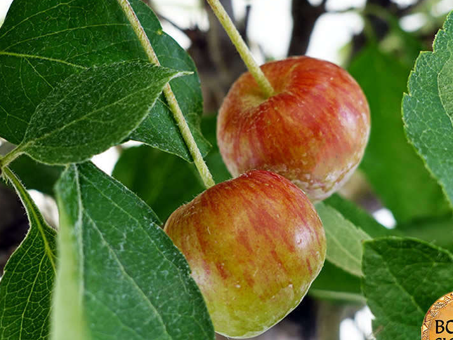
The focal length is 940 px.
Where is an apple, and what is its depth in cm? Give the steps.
Pixel: (250, 249)
Edge pixels: (246, 173), (254, 334)
Apparent size = √((254 - 246)² + (334 - 173)²) = 161 px
True size ≈ 2.2 cm
Depth = focal length × true size / apparent size = 940 × 2.2 / 161 = 12.8 cm
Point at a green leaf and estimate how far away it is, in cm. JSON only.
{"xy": [66, 51], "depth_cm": 13.2}
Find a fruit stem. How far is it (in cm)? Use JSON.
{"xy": [141, 37], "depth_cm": 12.8}
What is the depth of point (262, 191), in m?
0.129
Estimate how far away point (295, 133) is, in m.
0.142
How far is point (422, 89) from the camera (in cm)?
12.9
